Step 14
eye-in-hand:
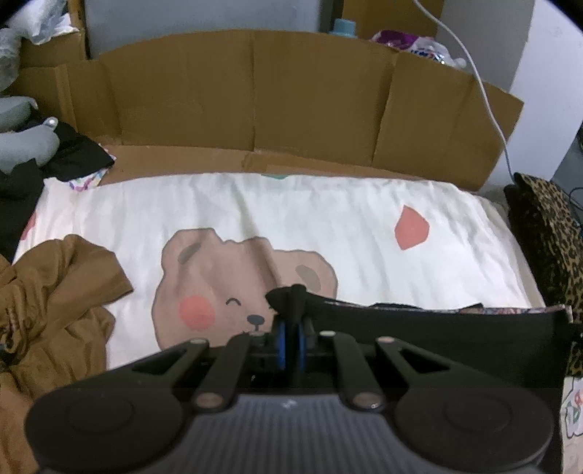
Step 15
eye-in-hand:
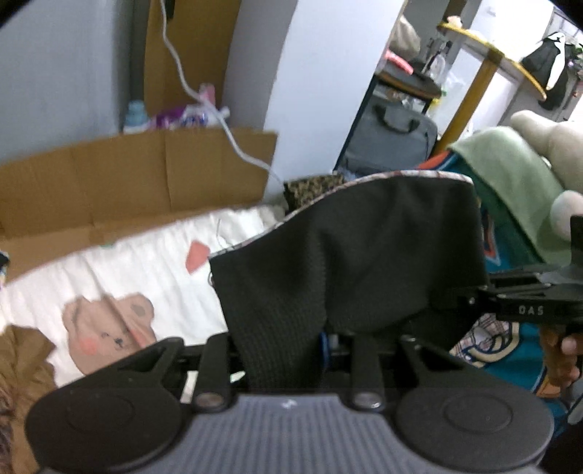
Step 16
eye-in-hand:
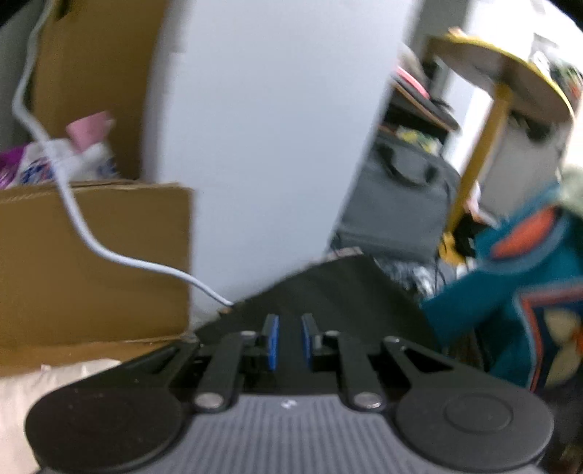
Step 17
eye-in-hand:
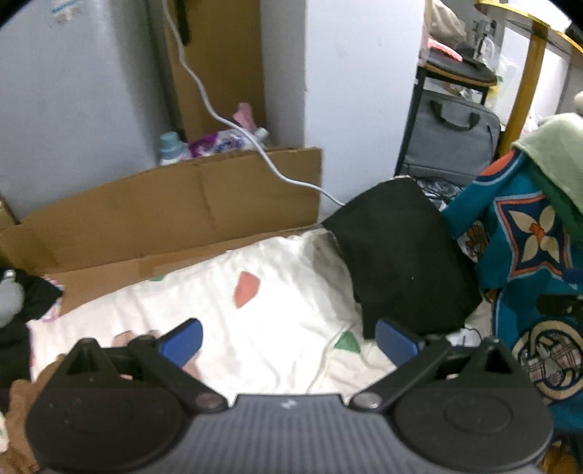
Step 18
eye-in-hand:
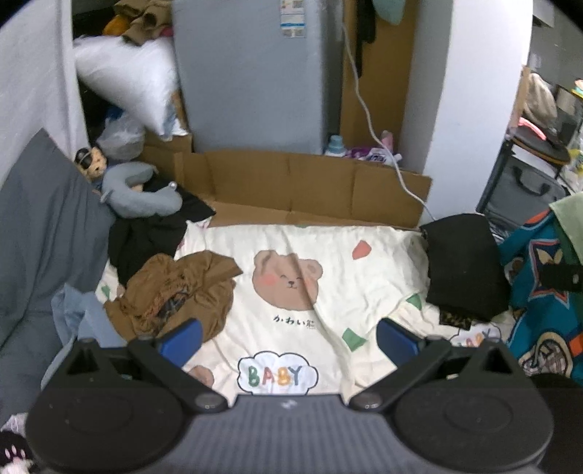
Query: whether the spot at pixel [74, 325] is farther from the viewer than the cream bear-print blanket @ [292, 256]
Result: no
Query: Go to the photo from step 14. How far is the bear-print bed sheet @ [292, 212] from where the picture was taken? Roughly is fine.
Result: 34cm
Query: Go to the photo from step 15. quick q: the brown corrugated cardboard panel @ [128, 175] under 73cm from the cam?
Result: yes
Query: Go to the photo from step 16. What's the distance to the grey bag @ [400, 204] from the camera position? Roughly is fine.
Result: 61cm
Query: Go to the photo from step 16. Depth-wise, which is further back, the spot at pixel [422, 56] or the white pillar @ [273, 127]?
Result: the spot at pixel [422, 56]
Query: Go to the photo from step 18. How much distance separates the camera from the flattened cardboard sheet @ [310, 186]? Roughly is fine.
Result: 86cm
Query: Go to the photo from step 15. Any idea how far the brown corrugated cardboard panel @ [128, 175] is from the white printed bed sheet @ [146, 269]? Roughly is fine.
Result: 21cm
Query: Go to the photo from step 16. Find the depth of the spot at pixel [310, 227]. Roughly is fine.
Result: 37cm
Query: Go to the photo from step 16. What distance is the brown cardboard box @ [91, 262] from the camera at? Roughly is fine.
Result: 22cm
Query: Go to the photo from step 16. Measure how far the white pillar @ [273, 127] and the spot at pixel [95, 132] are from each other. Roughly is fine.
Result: 25cm
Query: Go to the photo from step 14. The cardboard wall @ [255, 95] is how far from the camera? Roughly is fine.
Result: 37cm
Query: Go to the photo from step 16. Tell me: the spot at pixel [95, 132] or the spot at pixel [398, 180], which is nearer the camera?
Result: the spot at pixel [95, 132]
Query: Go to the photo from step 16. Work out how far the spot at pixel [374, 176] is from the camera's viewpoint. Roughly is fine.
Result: 56cm
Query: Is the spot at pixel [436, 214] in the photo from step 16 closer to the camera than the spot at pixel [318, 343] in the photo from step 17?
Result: no
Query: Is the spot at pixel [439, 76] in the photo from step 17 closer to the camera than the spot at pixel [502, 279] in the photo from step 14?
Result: no
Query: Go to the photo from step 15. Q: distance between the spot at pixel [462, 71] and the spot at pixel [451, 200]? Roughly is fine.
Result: 203cm
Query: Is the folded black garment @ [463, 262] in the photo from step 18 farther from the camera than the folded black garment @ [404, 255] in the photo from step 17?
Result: yes
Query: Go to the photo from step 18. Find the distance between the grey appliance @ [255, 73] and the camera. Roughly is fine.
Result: 66cm
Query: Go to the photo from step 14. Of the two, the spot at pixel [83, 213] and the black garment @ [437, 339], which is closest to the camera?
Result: the black garment @ [437, 339]
